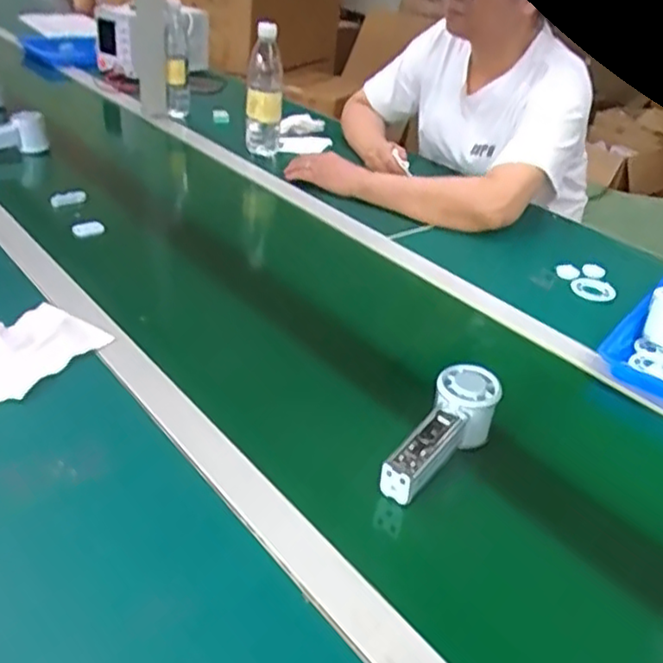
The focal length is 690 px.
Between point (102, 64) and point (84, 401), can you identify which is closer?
point (84, 401)

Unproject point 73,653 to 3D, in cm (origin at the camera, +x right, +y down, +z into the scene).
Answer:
(-16.6, 20.7, 44.3)

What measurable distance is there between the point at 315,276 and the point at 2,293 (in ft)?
2.047

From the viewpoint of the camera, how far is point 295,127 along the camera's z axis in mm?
1478

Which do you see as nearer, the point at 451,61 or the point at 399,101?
the point at 451,61

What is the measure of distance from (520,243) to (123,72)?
4.037 ft

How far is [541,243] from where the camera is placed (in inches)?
41.57

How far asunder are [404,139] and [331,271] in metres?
0.321

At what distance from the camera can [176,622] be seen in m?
0.467

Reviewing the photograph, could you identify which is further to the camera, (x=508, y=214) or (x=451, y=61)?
(x=451, y=61)

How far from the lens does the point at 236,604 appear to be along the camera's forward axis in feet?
1.561

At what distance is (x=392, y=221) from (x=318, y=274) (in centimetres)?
32.1

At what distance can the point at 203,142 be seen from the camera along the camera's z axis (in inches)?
61.23

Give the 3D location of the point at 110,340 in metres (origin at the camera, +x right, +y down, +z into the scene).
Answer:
(-0.236, 0.010, 0.736)

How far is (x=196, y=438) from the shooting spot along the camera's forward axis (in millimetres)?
787

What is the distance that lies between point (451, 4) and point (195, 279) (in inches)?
31.30

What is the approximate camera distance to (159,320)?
157.1 cm

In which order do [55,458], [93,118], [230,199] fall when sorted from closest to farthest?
1. [55,458]
2. [230,199]
3. [93,118]

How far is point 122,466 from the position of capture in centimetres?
57.0

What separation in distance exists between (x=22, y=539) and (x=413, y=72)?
3.879ft

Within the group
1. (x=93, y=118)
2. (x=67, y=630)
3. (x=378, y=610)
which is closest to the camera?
(x=67, y=630)

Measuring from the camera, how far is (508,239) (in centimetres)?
106.9

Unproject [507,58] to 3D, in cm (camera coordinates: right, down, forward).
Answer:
(30.4, -47.3, 118.7)
